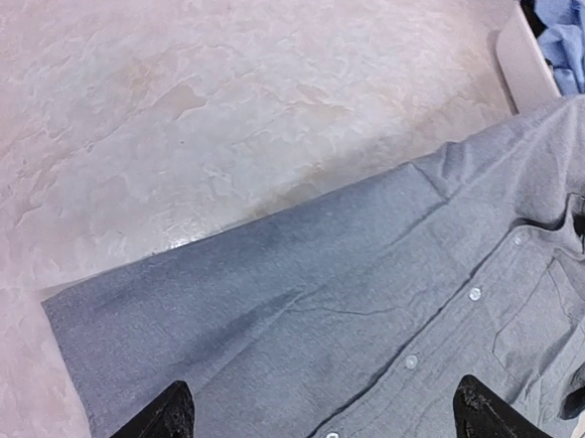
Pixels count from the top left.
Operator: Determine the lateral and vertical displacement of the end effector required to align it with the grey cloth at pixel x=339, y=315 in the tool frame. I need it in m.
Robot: Move the gripper 0.015 metres to the right and 0.089 metres down.
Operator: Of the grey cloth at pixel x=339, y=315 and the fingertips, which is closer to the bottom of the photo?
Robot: The fingertips are closer to the bottom edge than the grey cloth at pixel x=339, y=315.
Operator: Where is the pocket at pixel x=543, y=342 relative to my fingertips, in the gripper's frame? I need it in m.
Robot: The fingertips will meet the pocket at pixel x=543, y=342 after a gripper-frame move of 0.246 metres to the right, 0.166 metres down and 0.165 metres forward.
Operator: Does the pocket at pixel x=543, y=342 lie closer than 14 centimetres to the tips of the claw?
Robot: no
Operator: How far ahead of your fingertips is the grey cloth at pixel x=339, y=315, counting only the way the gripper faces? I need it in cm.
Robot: Estimated 14.2 centimetres.
